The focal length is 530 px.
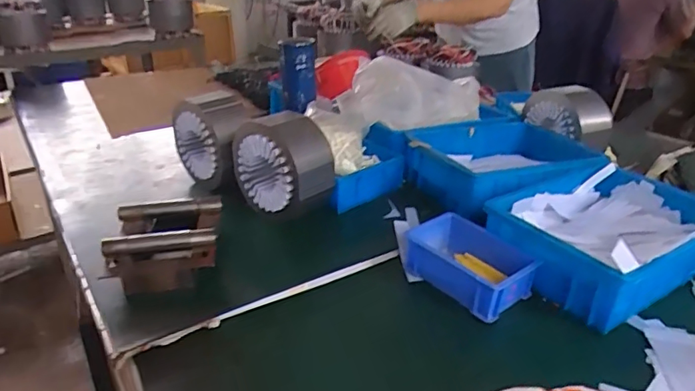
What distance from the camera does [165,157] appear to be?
0.999 metres

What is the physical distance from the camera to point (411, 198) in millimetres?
886

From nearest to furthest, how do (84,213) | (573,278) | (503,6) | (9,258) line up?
(573,278) < (84,213) < (503,6) < (9,258)

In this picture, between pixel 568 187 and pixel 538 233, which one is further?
pixel 568 187

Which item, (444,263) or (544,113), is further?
(544,113)

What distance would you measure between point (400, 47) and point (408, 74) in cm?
58.5

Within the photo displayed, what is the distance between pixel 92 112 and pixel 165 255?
2.667 feet

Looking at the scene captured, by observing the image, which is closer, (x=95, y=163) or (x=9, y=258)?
(x=95, y=163)

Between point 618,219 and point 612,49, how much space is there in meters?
2.074

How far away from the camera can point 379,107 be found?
91.5 centimetres

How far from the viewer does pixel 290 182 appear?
0.729m

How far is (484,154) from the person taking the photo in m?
0.948

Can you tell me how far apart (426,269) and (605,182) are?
1.145 feet

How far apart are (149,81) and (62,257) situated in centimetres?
81.7

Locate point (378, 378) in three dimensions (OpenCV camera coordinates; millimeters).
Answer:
(37, 219, 630)

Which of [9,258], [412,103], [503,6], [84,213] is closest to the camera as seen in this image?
[84,213]

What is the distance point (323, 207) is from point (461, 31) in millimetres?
1036

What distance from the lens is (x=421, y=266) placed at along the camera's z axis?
0.660 meters

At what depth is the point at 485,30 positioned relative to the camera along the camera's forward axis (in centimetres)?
159.8

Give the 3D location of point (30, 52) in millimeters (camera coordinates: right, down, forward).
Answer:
(-971, -438, 1610)

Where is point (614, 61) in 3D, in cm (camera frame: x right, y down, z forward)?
(128.5, -64.3, 253.0)

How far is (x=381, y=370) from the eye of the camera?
63.0 cm

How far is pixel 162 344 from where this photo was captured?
55.7 cm
